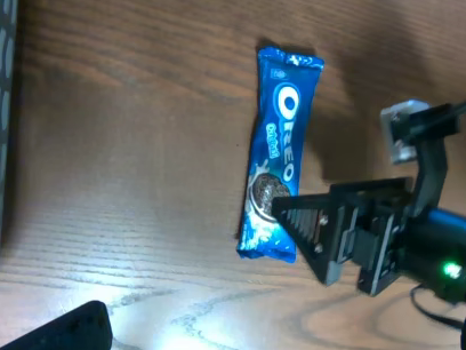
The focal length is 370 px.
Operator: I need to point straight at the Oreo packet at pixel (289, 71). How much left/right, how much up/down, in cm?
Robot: right 0.5; up 2.2
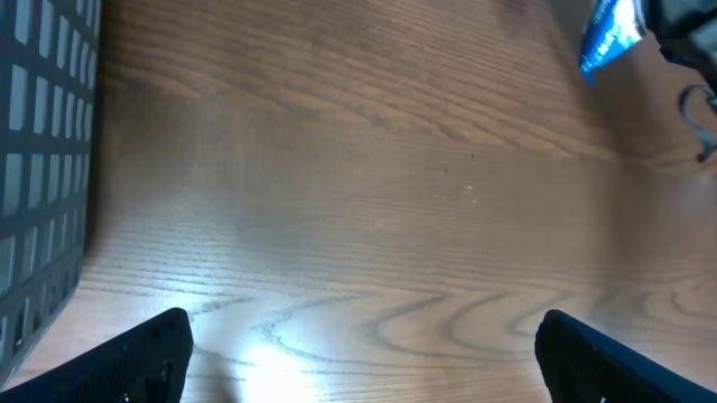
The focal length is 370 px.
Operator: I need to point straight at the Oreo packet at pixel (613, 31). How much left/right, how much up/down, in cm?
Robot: right 17.9; up 6.9
